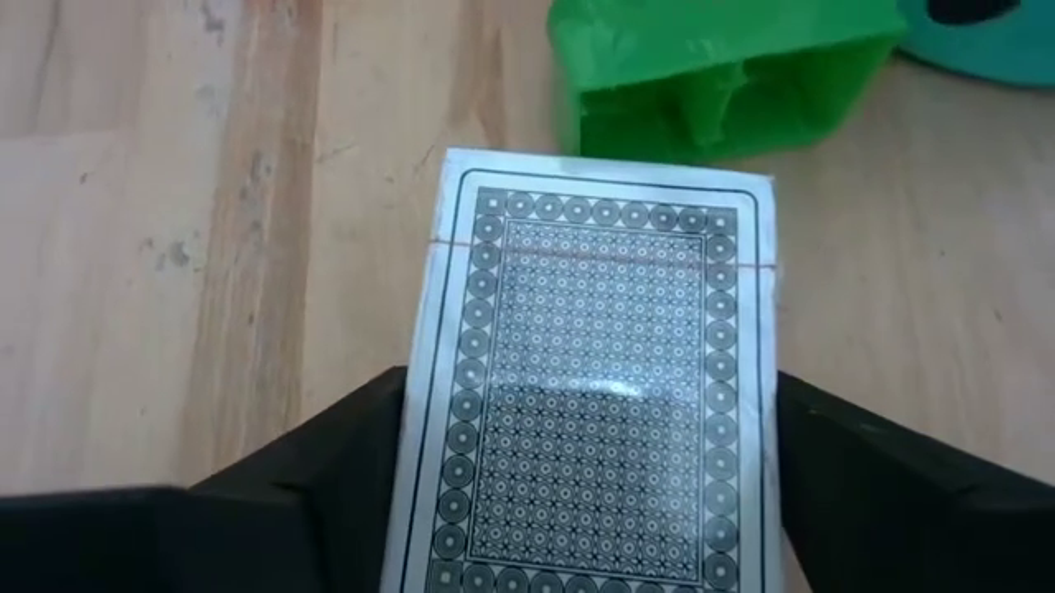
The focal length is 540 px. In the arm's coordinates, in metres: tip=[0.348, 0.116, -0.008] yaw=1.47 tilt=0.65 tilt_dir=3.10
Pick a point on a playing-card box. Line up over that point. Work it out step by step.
Playing-card box: pixel (594, 379)
Where the gripper would land: (582, 391)
Offset right in the image ≈ 0.001 m
Offset up in the image ≈ -0.001 m
Image right, in the arm's axes = (cos(yaw), sin(yaw)) = (cos(1.47), sin(1.47)) = (0.101, 0.995)
Image up, in the arm's axes = (-sin(yaw), cos(yaw)) = (-0.995, 0.101)
Move = offset right × image right + offset up × image up = 0.001 × (0.101, 0.995) + (-0.001) × (-0.995, 0.101) = (0.001, 0.001) m
Target = tip + move = (0.348, 0.116) + (0.001, 0.001) = (0.349, 0.117) m
Length of the move = √(0.001² + 0.001²) = 0.001 m
Lined up to begin with (within 0.02 m)? 0.001 < 0.02, so yes
